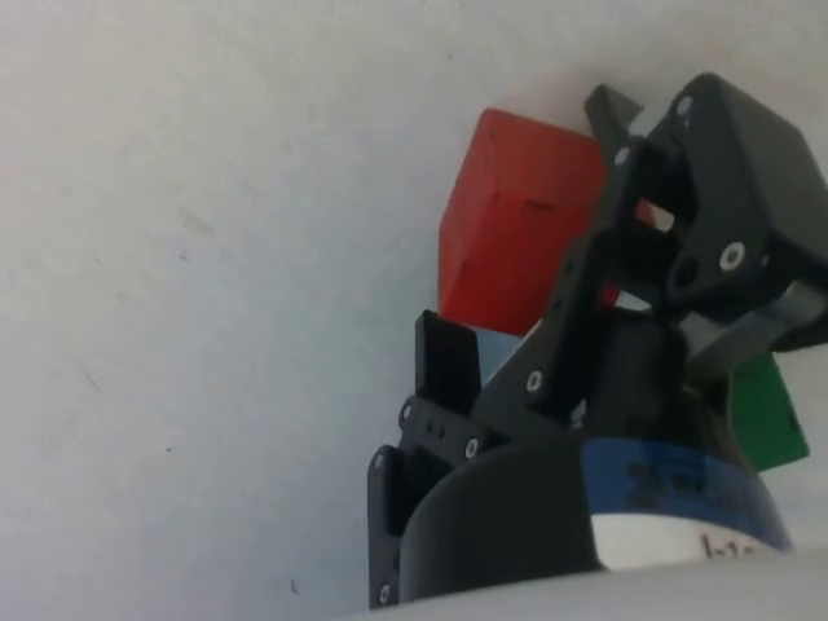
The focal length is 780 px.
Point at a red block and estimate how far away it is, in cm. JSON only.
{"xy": [531, 180], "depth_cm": 21.8}
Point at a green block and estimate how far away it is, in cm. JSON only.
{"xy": [766, 423], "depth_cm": 26.3}
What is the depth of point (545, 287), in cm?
22.9
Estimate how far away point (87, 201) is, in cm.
27.1
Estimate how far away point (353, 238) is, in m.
0.279
